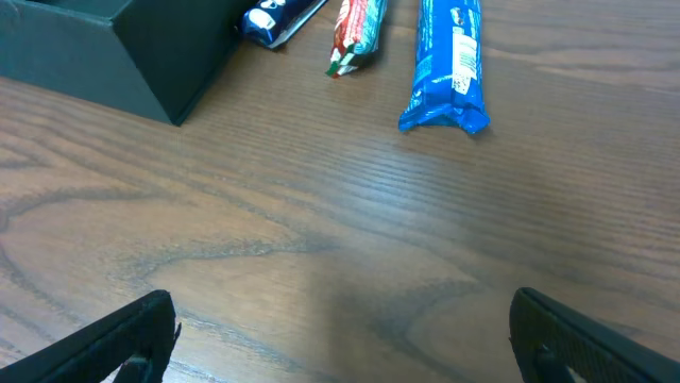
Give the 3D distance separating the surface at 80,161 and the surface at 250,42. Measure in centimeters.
15.0 cm

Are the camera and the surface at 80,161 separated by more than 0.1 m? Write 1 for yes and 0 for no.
1

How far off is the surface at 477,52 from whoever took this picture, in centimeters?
22.1 cm

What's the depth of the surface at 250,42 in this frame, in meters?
0.277 m

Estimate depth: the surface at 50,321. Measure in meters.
0.175 m

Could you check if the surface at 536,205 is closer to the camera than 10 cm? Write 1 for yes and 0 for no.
0

